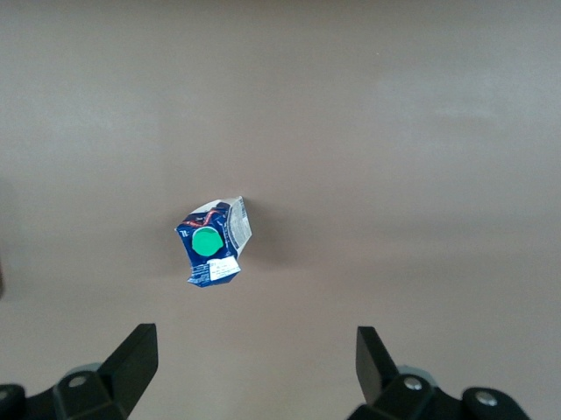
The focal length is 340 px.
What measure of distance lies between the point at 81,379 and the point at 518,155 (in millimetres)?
678

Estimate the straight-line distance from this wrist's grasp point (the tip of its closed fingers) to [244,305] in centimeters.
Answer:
45.8

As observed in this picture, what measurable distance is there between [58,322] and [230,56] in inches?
21.68

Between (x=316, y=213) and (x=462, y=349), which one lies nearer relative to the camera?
(x=316, y=213)

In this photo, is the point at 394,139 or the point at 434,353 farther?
the point at 434,353

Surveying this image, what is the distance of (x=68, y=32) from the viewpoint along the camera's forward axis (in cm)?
52.1

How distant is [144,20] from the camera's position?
1.711 ft

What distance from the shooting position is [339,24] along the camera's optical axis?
0.532 m

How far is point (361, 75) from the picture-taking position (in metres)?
0.546

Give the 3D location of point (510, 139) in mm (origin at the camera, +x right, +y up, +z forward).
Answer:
(387, 122, 570)

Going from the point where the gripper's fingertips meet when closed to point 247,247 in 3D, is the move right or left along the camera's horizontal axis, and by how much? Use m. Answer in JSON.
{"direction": "left", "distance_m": 0.050}

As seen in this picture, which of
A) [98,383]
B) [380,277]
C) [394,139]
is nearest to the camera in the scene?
[98,383]

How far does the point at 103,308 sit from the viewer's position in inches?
23.53

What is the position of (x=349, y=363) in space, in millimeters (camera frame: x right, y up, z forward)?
(124, -285, 630)

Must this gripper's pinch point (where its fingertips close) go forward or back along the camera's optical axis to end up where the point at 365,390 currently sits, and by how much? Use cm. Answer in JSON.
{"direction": "back", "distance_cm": 3.2}

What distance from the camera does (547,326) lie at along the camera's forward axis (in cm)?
62.9

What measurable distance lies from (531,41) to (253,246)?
56.7 cm

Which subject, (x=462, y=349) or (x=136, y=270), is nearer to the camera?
(x=136, y=270)

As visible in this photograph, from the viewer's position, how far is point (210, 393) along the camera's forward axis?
0.632m

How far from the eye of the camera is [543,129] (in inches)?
22.44

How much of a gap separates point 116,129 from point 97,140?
0.035 m

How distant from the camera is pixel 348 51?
53.9 cm

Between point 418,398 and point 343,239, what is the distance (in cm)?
49.7

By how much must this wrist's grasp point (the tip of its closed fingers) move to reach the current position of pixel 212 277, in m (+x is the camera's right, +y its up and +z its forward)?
(-0.069, -0.016, 0.224)

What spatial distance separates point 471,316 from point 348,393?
27.1cm

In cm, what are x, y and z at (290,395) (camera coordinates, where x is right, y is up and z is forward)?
(1.5, -34.8, 63.8)

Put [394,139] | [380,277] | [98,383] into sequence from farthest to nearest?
[380,277], [394,139], [98,383]
